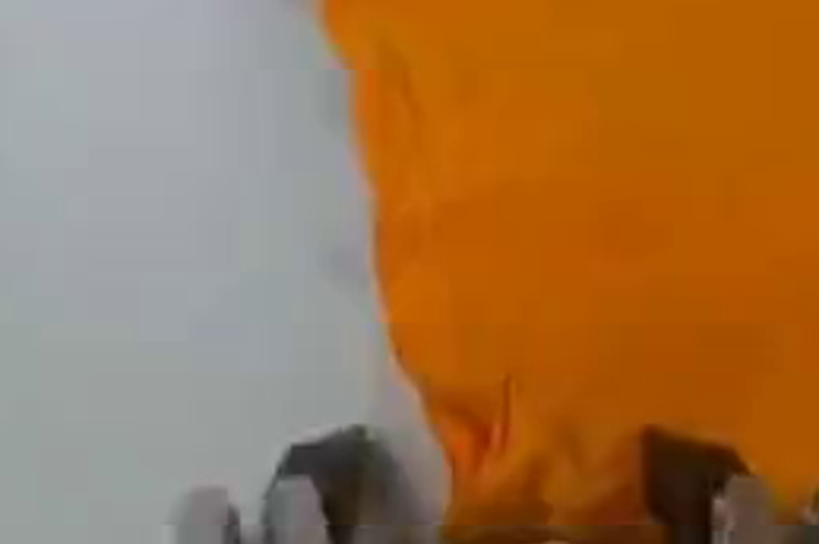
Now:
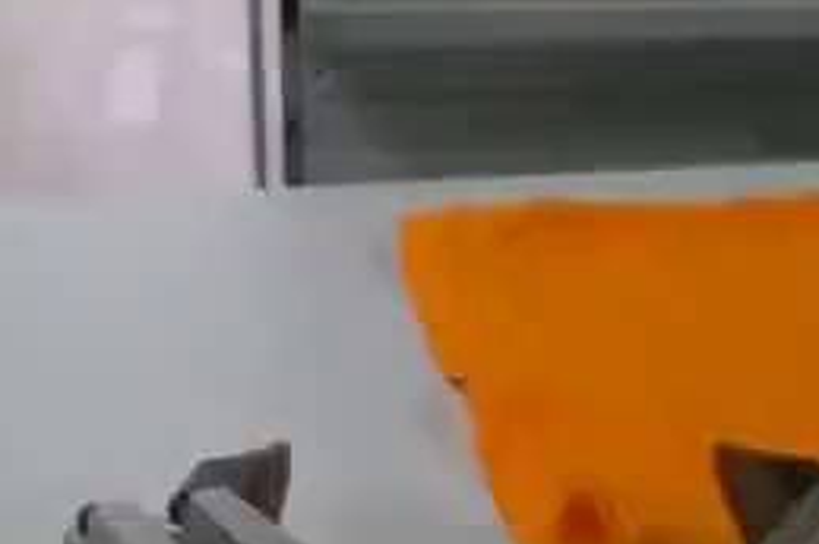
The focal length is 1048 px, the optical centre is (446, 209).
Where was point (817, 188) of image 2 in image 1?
out of view
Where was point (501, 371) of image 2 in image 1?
out of view
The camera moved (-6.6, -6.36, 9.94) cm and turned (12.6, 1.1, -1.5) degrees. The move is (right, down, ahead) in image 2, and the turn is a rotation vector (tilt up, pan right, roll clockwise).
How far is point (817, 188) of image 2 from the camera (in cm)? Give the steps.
Match in image 1: out of view, so can't triangulate
Depth by eye ≈ 51.1 cm
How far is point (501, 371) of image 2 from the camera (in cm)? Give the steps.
Match in image 1: out of view, so can't triangulate
Depth by eye ≈ 35.4 cm
